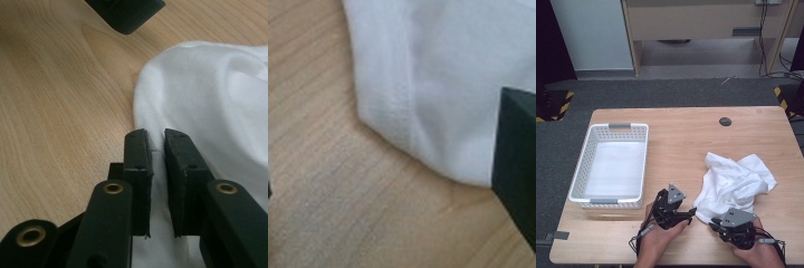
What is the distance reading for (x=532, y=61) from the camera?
0.406 feet

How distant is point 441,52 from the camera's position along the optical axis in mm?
125

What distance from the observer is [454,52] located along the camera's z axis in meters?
0.12

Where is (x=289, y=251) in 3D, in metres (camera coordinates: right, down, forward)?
(-0.029, 0.030, 0.122)

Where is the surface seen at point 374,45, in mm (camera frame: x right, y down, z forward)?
(-9, -27, 147)

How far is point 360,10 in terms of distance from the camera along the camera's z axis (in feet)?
0.50

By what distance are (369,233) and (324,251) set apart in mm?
13

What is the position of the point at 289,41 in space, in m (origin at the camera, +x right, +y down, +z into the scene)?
(-0.036, -0.030, 0.150)

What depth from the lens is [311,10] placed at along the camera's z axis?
0.516ft

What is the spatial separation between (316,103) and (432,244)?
5.1 centimetres

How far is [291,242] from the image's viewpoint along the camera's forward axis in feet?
0.41

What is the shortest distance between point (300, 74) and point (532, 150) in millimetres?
84

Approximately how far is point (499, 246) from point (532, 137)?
6.1 cm

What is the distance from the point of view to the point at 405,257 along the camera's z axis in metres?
0.13

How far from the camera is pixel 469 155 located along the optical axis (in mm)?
135

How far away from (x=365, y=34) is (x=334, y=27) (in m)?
0.01

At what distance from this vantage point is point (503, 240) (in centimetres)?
13.7

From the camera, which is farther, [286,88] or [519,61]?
[286,88]

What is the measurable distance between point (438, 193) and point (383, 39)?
1.91 inches
